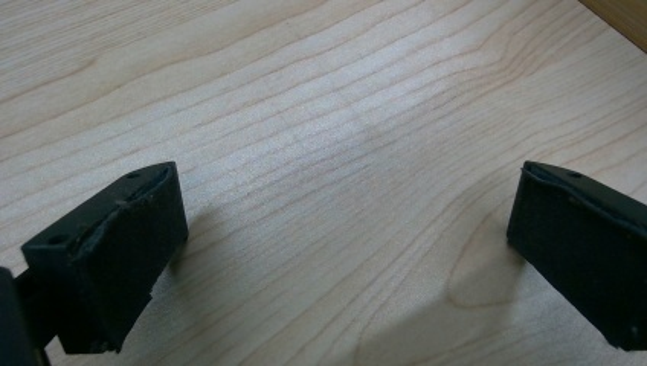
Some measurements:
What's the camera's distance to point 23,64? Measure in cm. About 11.7 centimeters.
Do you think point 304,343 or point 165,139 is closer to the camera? Point 304,343.
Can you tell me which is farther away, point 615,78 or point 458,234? Point 615,78.
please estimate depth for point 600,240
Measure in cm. About 6.0 centimeters.
